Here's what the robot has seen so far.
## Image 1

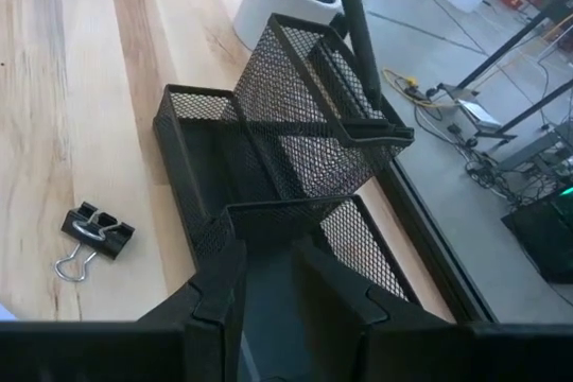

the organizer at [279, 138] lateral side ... right
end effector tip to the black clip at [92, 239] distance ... 4.2 inches
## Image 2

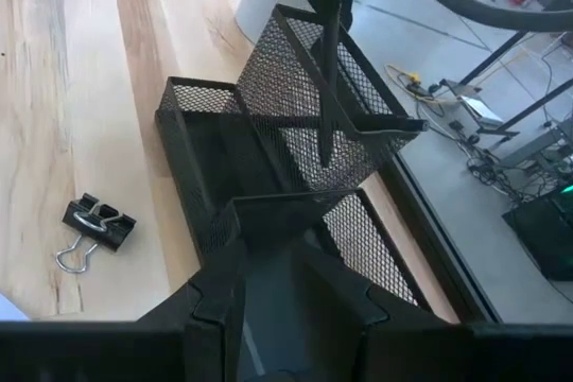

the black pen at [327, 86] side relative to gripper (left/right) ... right
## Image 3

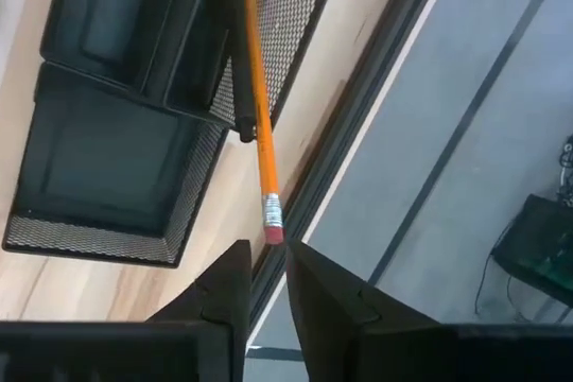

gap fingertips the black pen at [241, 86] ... 3.3 inches
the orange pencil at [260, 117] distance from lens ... 6.0 inches
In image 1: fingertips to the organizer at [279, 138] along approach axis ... 4.6 inches
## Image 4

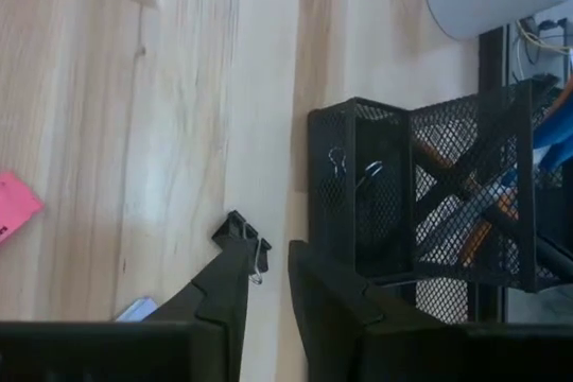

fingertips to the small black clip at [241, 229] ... 3.0 inches
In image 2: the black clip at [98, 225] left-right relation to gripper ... left
